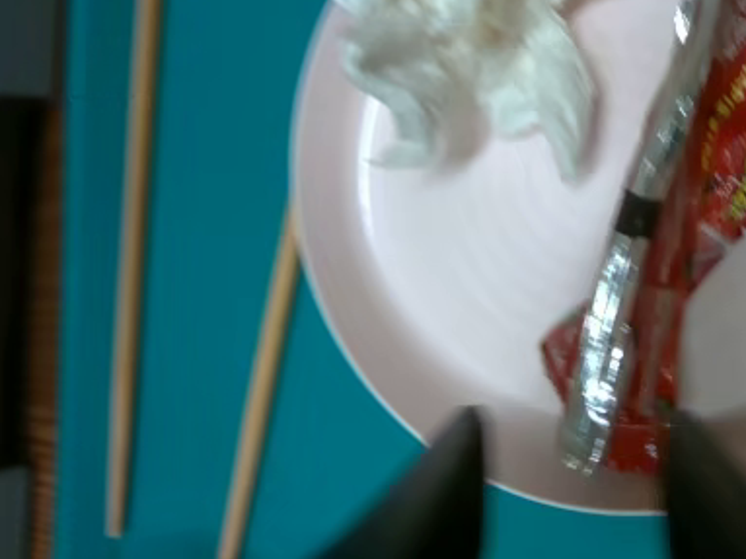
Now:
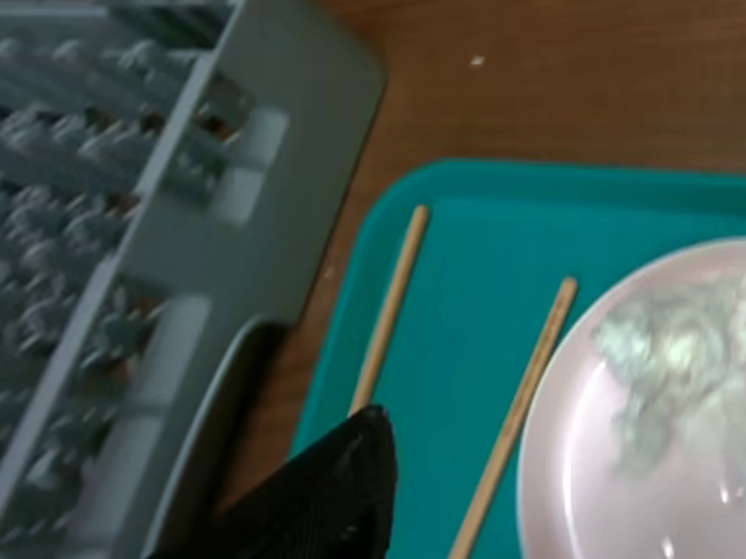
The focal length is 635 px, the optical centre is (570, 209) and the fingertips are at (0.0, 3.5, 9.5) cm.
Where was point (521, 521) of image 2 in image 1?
[305, 254]
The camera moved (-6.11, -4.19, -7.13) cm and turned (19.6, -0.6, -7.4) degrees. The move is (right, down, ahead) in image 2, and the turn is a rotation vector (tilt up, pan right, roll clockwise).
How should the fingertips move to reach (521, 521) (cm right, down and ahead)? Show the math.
In image 1: (305, 254)
Lens distortion: small
Corrected for the turn = (305, 254) rotated by (-19.6, 0.6, 7.4) degrees = (274, 447)
Parallax in x = 274 − 521 = -247 px
Pixels from centre = 274 − 570 = -296 px
Depth = (focal length × move right − pixels from centre × move ahead) ÷ parallax = (635 × (-6.11) − (-296) × (-7.13)) ÷ (-247) = (-3879.85 − 2110.48) ÷ (-247) = -5990.33 ÷ (-247) = 24.3 cm
Right of the camera = (x − centre x) × depth ÷ focal length = (521 − 570) × 24.3 ÷ 635 = -1.9 cm
Down from the camera = (y − centre y) × depth ÷ focal length = (521 − 209) × 24.3 ÷ 635 = 11.9 cm
From the fingertips = (right, down, depth) − fingertips = (-1.9, 11.9, 24.3) − (0.0, 3.5, 9.5) = (-1.9, 8.4, 14.8) cm
Between the fingers? no
